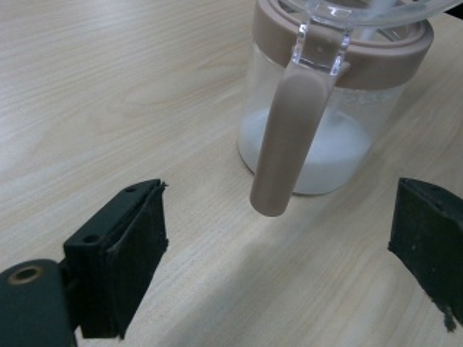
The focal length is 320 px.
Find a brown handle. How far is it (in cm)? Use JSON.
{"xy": [304, 88], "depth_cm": 10.2}
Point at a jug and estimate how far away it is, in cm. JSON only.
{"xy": [298, 139], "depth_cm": 11.1}
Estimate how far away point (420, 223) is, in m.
0.083
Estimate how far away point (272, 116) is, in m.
0.110
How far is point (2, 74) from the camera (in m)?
0.216
